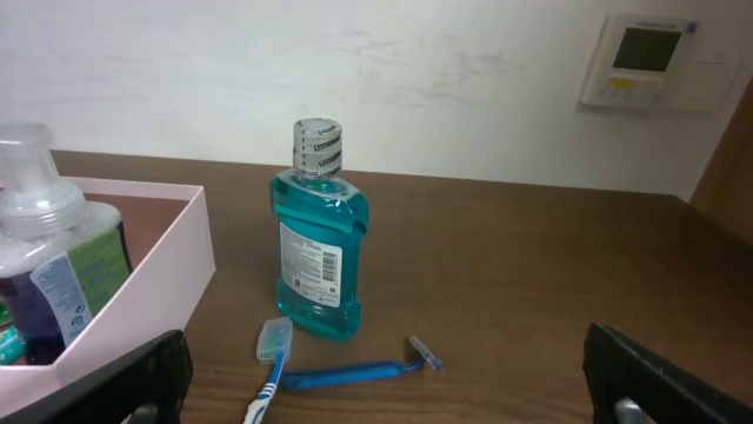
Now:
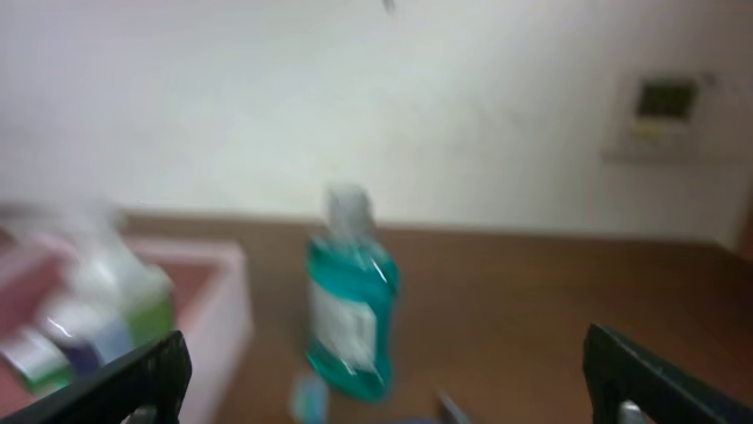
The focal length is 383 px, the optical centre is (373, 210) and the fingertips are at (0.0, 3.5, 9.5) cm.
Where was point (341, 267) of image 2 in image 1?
[308, 202]
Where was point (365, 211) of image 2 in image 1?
[336, 147]
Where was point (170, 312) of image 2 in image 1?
[121, 250]
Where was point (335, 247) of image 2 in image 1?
[303, 183]
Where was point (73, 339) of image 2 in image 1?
[7, 276]
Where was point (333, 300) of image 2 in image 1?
[298, 238]
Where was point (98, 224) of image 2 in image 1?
[31, 150]
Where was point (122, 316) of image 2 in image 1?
[64, 251]
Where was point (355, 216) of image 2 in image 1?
[326, 151]
